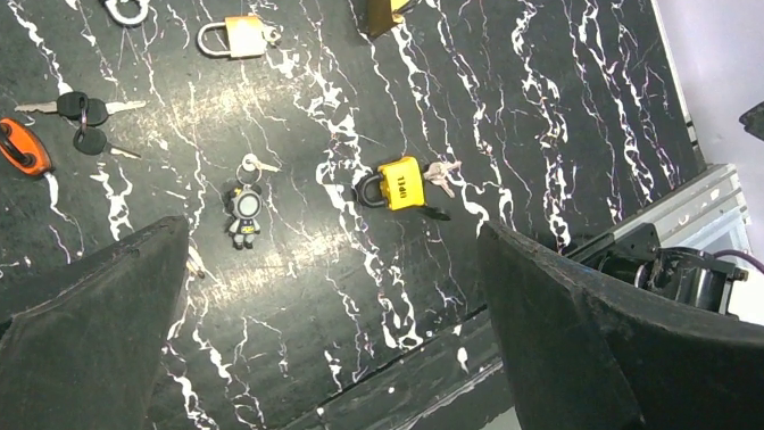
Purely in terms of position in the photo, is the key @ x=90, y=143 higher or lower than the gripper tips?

Higher.

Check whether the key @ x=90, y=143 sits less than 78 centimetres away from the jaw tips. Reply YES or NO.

YES.

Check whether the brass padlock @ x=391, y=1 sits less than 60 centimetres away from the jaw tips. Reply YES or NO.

YES.

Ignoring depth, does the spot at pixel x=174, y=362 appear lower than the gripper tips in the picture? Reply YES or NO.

YES.

